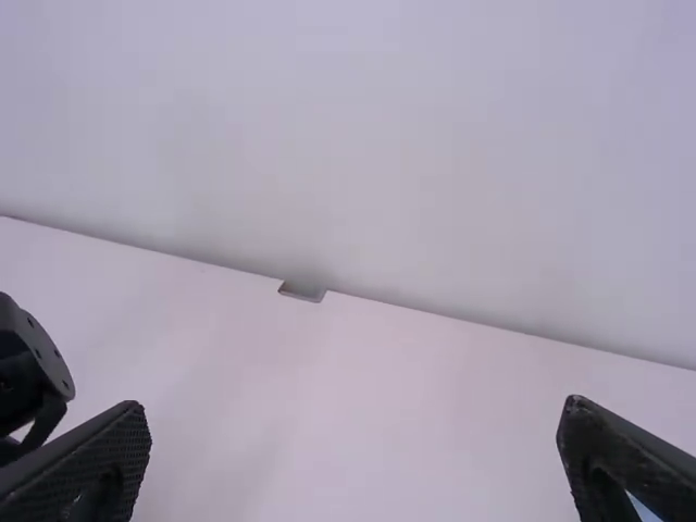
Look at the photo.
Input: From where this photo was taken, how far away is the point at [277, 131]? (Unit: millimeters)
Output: The depth is 528 mm.
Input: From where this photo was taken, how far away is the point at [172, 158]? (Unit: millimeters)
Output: Estimated at 597 mm.
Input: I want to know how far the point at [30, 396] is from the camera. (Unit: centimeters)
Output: Approximately 20.7 cm.
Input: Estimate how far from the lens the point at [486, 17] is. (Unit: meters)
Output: Its depth is about 0.402 m.
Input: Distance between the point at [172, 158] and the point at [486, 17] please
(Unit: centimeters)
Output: About 43.5 cm, straight-line.
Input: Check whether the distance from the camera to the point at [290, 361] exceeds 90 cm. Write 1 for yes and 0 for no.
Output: 0
